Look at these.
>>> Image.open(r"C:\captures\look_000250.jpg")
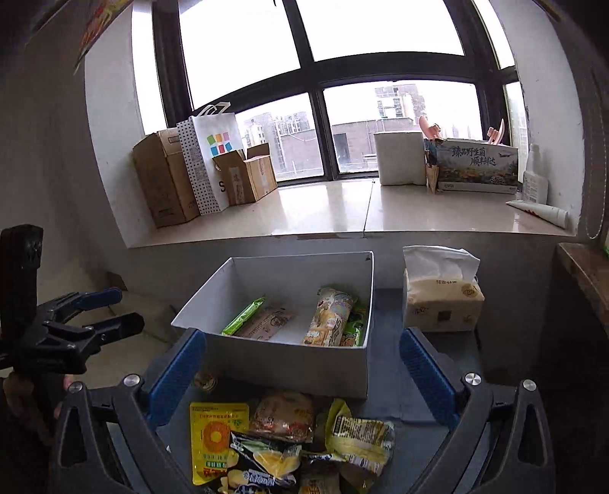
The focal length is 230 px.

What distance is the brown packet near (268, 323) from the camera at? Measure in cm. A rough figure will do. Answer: 43 cm
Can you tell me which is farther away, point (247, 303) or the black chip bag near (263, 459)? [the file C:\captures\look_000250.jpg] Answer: Point (247, 303)
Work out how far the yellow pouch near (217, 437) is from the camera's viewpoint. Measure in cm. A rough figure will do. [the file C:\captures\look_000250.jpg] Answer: 23 cm
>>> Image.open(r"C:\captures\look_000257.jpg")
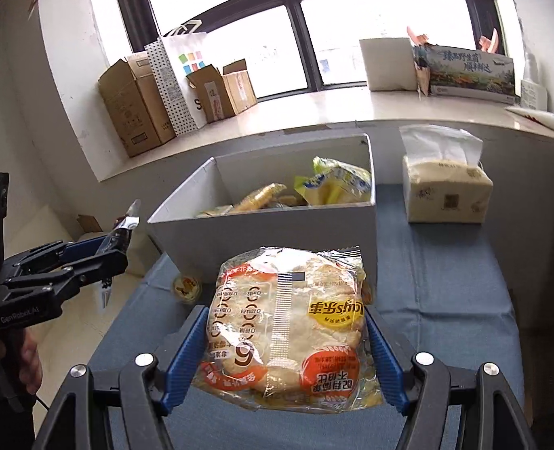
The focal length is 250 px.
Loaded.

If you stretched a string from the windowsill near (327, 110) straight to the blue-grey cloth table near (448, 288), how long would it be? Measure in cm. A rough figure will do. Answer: 45 cm
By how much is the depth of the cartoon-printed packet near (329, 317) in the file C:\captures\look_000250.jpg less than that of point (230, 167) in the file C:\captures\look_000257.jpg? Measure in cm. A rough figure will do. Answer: 12 cm
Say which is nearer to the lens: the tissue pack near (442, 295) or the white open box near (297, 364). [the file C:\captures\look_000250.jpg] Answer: The white open box
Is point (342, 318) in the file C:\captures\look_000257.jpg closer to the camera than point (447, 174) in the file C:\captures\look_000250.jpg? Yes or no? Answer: Yes
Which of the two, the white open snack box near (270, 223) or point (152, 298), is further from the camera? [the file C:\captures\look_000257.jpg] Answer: Point (152, 298)
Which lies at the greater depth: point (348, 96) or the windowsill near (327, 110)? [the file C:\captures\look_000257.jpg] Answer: Point (348, 96)
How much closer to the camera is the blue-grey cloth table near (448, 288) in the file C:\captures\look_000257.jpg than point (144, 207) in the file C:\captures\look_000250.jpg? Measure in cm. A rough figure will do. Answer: 62 cm
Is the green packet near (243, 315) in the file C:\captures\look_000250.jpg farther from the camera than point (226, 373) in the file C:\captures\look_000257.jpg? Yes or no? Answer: Yes
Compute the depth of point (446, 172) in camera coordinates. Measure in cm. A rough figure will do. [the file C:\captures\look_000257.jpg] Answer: 29 cm
